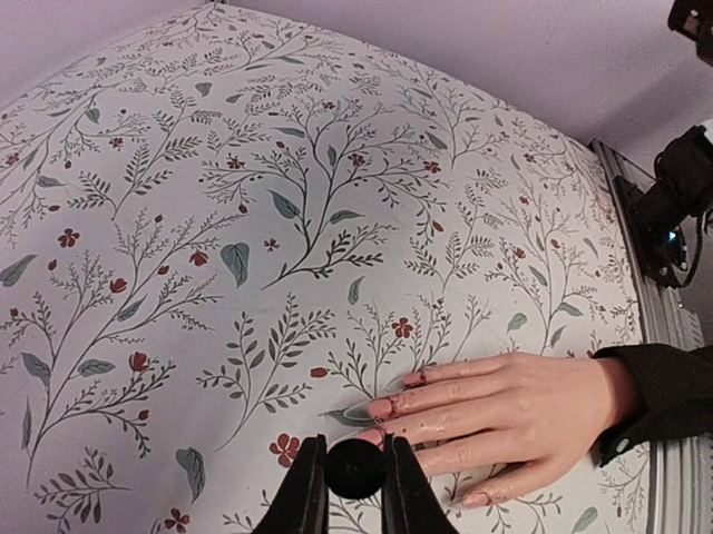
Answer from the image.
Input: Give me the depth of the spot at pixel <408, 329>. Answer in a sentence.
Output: The range from the camera to the spot at pixel <408, 329> is 237 millimeters.
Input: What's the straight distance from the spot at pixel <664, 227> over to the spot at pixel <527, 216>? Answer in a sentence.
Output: A straight line from the spot at pixel <664, 227> to the spot at pixel <527, 216> would be 224 millimeters long.
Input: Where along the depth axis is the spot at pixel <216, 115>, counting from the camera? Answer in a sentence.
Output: The scene depth at the spot at pixel <216, 115> is 322 millimeters.
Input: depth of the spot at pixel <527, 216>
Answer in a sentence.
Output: The distance between the lens and the spot at pixel <527, 216> is 345 millimeters.
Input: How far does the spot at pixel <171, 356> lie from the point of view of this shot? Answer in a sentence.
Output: The spot at pixel <171, 356> has a depth from the camera of 188 millimeters.
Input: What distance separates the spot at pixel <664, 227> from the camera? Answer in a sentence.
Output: The spot at pixel <664, 227> has a depth from the camera of 368 millimeters.
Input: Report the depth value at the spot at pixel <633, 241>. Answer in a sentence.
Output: By my estimate, the spot at pixel <633, 241> is 382 millimeters from the camera.
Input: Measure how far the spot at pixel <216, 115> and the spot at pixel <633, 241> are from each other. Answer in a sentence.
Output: The spot at pixel <216, 115> and the spot at pixel <633, 241> are 491 millimeters apart.
